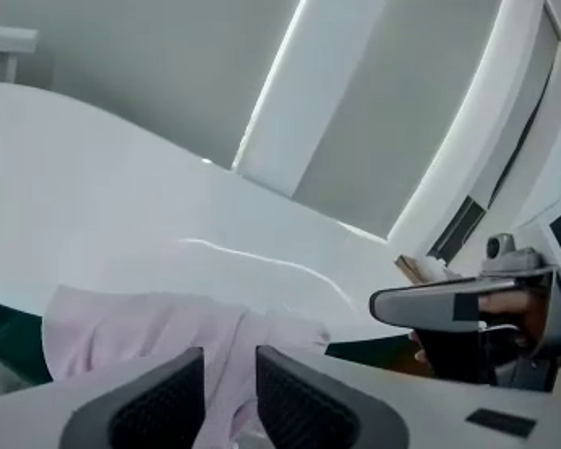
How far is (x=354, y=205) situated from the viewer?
1.218 metres

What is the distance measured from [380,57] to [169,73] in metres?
0.824

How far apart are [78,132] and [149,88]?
1.130 feet

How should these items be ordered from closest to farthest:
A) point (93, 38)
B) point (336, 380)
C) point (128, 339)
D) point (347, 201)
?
point (336, 380)
point (128, 339)
point (93, 38)
point (347, 201)

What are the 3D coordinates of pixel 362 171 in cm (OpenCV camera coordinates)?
(38.3, -24.7, 112.8)

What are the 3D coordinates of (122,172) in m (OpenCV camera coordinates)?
(-0.458, -0.158, 0.616)

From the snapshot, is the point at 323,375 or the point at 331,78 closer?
the point at 323,375

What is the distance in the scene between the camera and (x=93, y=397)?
50 millimetres

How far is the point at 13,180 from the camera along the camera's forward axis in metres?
0.310

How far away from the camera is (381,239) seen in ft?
4.580

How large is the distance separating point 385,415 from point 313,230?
914 mm

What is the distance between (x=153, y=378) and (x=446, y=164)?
147.9 cm

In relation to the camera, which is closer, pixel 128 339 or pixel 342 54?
pixel 128 339

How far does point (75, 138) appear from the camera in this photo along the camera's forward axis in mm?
485

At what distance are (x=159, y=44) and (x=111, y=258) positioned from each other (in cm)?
73.8

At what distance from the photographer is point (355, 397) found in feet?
0.211

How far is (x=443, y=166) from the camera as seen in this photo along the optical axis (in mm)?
1192

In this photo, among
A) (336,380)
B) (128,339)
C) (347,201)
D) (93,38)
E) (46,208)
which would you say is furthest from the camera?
(347,201)

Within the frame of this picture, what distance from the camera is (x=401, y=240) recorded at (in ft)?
4.335

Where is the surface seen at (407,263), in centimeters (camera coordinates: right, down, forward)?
(45.6, 13.5, 84.7)

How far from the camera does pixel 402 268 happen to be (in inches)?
33.00

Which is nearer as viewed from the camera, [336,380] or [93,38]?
[336,380]

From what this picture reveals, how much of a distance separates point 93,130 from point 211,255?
0.524 metres
